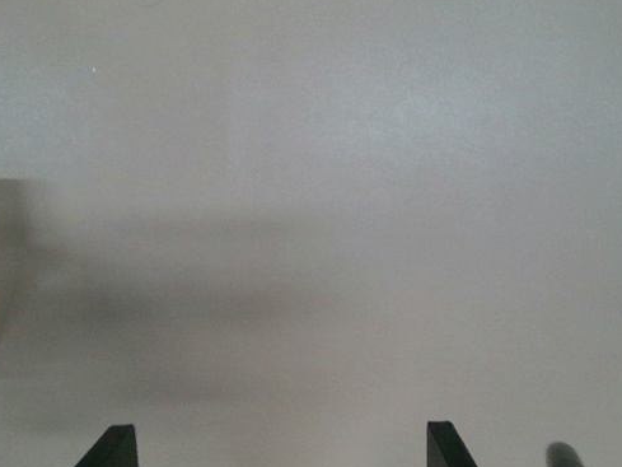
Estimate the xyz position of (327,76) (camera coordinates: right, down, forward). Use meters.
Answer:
(0.019, -0.178, 0.567)

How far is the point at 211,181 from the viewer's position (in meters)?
0.590

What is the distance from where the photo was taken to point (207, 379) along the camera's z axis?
63.0cm

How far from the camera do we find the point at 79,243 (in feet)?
1.991

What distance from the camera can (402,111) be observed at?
570mm

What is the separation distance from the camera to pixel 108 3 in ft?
1.846

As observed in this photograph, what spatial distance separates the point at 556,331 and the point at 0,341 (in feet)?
2.324

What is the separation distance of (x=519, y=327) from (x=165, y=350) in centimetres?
44.7

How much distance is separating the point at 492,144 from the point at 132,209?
0.434 meters

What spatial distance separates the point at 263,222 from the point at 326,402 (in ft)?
0.812

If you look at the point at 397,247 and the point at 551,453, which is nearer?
the point at 551,453

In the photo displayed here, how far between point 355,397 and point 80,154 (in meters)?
0.453

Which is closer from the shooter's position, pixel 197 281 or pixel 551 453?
pixel 551 453

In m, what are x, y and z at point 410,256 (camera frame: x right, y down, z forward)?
(0.120, 0.028, 0.596)

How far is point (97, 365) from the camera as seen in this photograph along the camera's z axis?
2.074 feet

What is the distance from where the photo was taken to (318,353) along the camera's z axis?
61.9cm

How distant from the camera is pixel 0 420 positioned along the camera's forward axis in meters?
0.648

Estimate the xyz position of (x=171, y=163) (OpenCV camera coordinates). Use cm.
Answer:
(-16.6, -8.3, 58.8)

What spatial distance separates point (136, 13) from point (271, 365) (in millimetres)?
447

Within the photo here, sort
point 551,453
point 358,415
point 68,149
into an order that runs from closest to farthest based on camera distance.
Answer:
point 551,453 < point 68,149 < point 358,415

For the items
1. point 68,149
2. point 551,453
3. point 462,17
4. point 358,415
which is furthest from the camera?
point 358,415

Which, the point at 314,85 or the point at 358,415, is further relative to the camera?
the point at 358,415

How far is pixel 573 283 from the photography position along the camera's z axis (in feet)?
1.948
